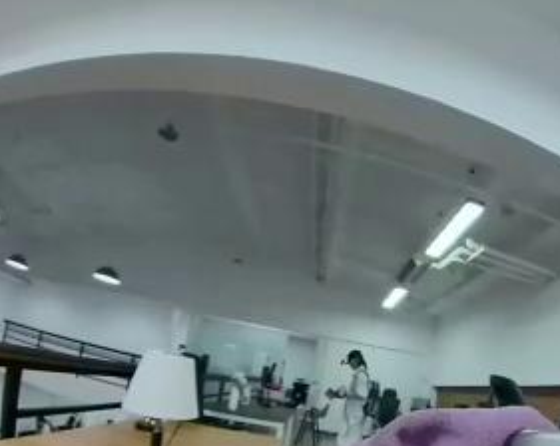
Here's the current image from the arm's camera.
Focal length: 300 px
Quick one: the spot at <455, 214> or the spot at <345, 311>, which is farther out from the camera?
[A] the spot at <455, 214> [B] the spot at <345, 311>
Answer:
[B]
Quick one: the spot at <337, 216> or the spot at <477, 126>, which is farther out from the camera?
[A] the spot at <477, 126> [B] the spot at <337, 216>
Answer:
[B]
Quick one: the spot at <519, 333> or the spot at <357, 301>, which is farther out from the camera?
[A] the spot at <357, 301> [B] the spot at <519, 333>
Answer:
[A]
